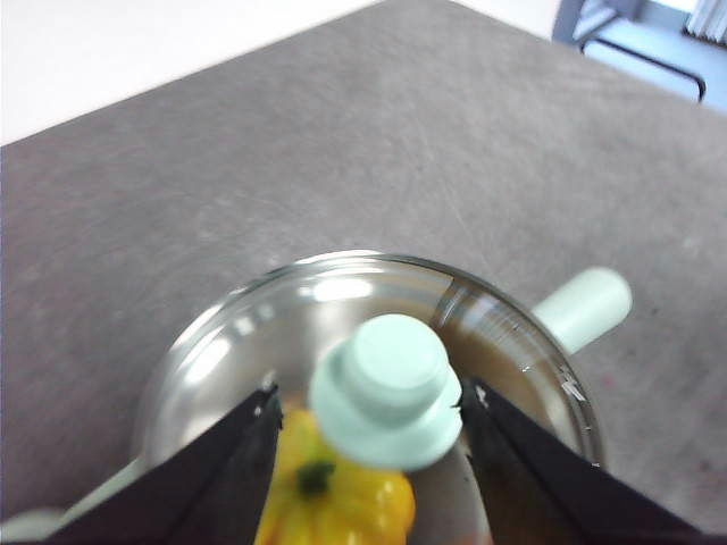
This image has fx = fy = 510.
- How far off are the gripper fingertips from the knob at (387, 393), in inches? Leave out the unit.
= 0.8
